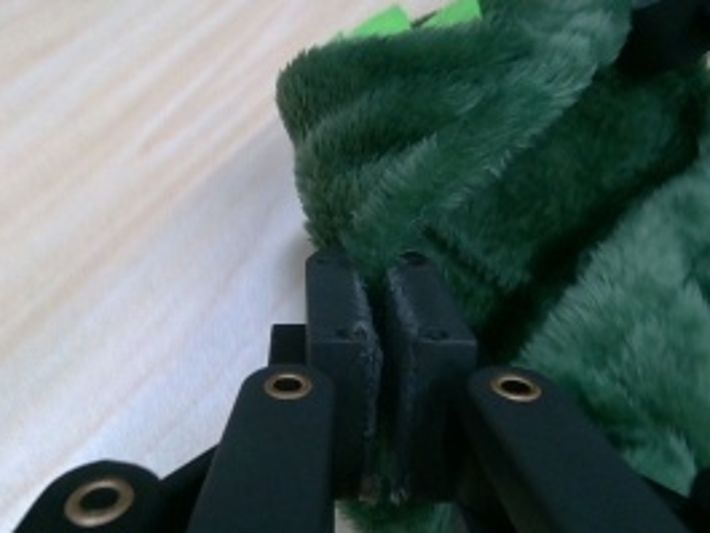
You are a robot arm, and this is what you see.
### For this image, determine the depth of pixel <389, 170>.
10.0 centimeters

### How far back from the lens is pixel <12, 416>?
14.4 centimeters

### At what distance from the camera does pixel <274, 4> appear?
22.8 centimeters

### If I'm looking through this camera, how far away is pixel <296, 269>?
17.1 centimeters

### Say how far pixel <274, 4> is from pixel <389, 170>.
16.0 centimeters

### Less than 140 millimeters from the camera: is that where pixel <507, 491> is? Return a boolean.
True

